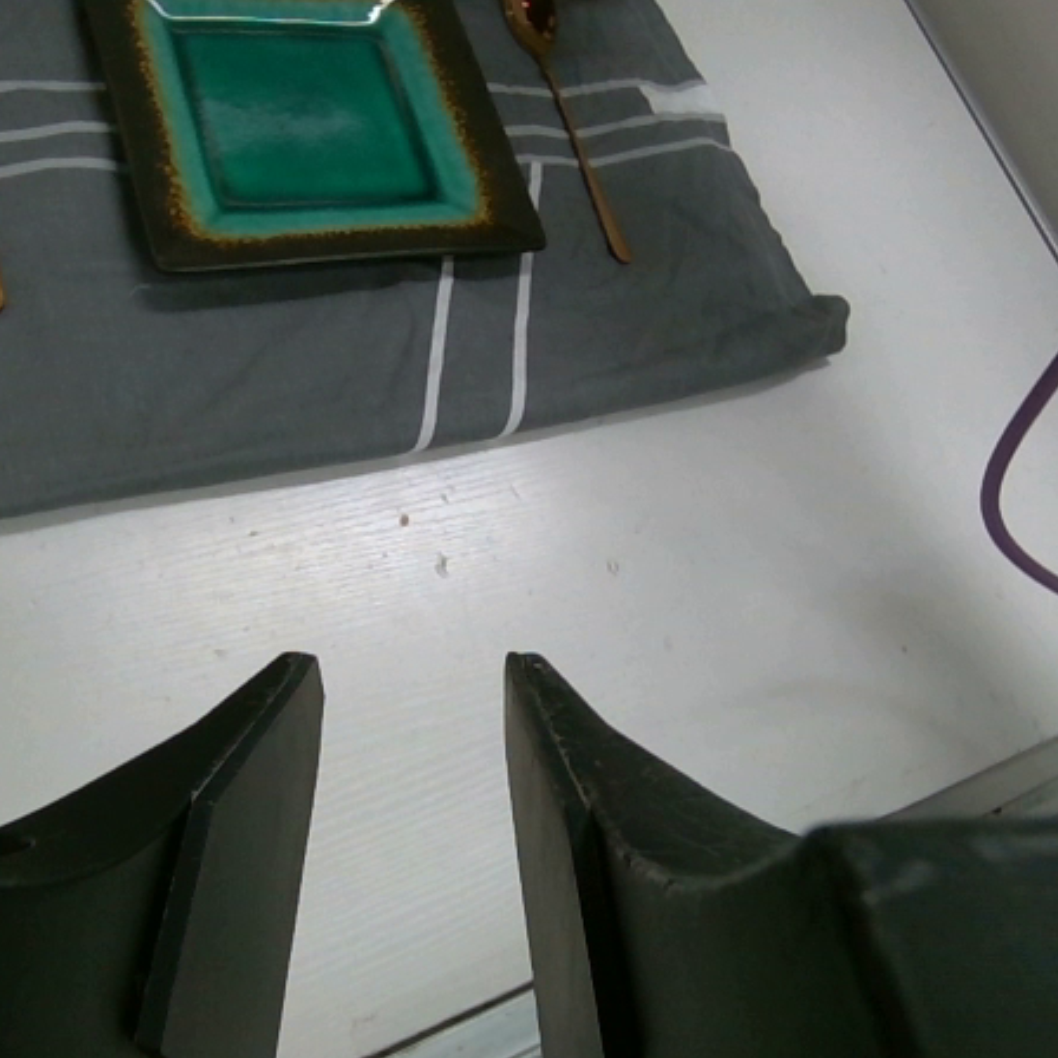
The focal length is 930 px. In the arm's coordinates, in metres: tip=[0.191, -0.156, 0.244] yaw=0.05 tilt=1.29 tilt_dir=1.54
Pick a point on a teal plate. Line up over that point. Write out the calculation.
Teal plate: at (312, 123)
Where the gripper would land: (247, 833)
Error right in the picture ≈ 0.003 m
Error up in the picture ≈ 0.358 m
Picture right, in the arm's axes = (cos(yaw), sin(yaw)) = (cos(0.05), sin(0.05)) = (0.999, 0.050)
Picture up, in the arm's axes = (-sin(yaw), cos(yaw)) = (-0.050, 0.999)
Move = error right · picture right + error up · picture up = 0.003 · (0.999, 0.050) + 0.358 · (-0.050, 0.999) = (-0.015, 0.358) m
Goal = tip + move = (0.191, -0.156) + (-0.015, 0.358) = (0.176, 0.202) m
Length of the move = √((-0.015)² + 0.358²) = 0.358 m
Lined up already (within 0.02 m)? 0.358 ≥ 0.02, so no
